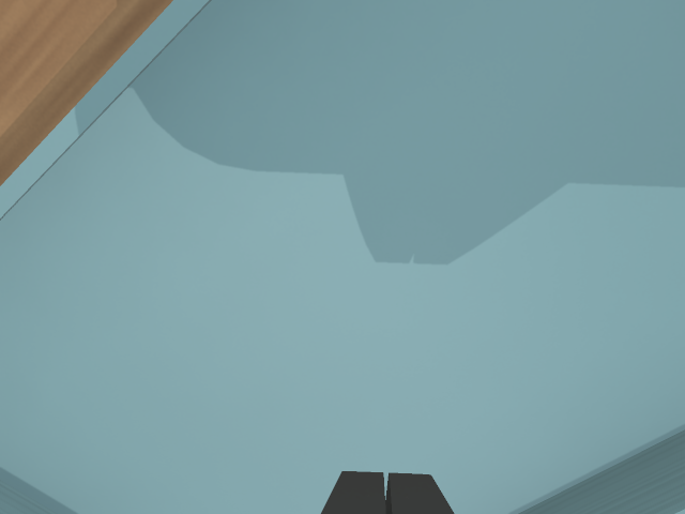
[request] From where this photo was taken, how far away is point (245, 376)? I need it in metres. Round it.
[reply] 0.17 metres, roughly.
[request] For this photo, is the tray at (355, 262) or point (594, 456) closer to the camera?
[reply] The closer one is the tray at (355, 262).
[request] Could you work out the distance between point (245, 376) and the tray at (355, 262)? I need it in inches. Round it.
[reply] Best guess: 2 inches.
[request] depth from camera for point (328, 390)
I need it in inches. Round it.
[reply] Point (328, 390) sits about 7 inches away.
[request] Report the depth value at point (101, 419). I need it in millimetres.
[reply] The depth is 174 millimetres.
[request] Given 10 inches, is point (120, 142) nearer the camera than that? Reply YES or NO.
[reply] YES
